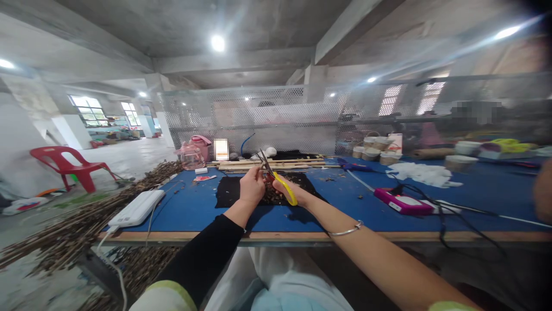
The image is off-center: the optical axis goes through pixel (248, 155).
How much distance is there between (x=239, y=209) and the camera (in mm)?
300

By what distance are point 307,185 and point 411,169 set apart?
0.435 meters

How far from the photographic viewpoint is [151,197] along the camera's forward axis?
0.412 m

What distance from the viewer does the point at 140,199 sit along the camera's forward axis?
1.310 ft

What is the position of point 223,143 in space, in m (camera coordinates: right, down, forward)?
(-0.152, -0.098, 0.814)

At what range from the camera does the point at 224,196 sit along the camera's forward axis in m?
0.437

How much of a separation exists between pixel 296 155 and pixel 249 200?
1.720ft

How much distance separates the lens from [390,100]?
702.2cm

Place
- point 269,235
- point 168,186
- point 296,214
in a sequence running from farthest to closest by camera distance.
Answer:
point 168,186
point 296,214
point 269,235

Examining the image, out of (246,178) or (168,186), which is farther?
(168,186)

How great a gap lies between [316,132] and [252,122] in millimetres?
410

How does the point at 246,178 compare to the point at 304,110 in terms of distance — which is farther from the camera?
the point at 304,110

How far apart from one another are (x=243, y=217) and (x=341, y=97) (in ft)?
26.649

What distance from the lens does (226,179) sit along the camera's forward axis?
565mm

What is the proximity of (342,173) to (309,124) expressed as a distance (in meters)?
0.381

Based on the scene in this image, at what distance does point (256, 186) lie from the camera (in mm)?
333

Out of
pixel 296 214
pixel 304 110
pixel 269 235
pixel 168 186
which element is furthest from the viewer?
pixel 304 110

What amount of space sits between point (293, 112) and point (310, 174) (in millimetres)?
449

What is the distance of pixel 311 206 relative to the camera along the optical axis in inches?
11.51

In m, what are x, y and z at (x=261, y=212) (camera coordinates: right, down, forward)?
(0.036, 0.200, 0.354)

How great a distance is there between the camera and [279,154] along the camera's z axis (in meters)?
0.779

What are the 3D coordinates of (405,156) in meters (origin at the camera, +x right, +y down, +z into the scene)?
(0.939, 0.006, 0.805)
